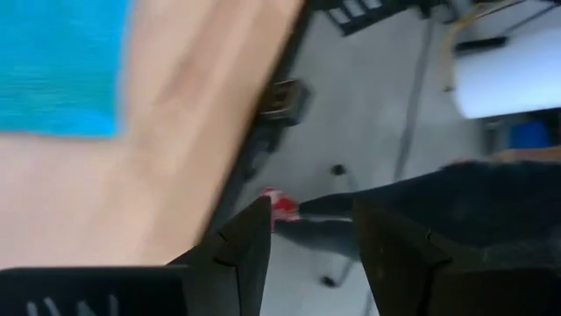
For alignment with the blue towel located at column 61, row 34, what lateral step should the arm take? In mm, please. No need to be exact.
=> left 183mm
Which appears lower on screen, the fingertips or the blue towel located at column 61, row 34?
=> the fingertips
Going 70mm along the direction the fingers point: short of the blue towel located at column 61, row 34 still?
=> yes
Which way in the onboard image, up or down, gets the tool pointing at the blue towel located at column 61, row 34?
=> up
